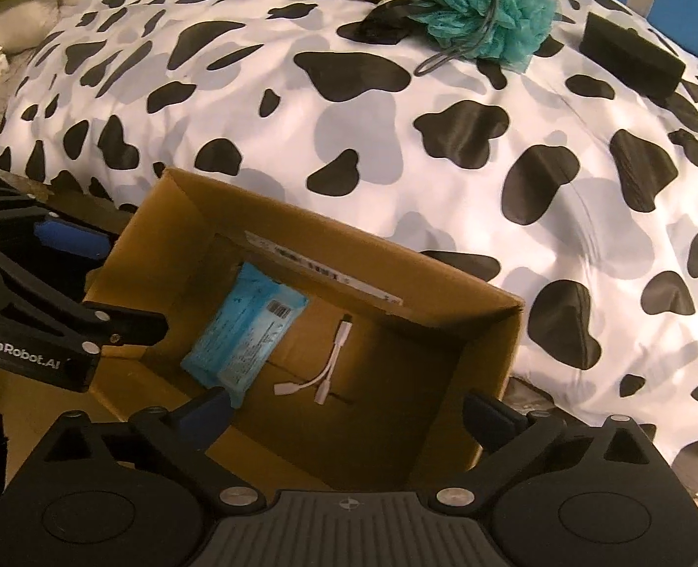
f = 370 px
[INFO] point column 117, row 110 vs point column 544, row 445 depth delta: 0.24 m
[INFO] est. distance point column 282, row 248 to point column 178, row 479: 0.21 m
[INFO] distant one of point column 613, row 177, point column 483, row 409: point column 613, row 177
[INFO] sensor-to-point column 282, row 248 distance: 0.26 m
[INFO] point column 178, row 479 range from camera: 0.06 m
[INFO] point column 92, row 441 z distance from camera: 0.06 m
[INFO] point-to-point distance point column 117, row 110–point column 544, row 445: 0.44 m
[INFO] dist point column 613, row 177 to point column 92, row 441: 0.32 m
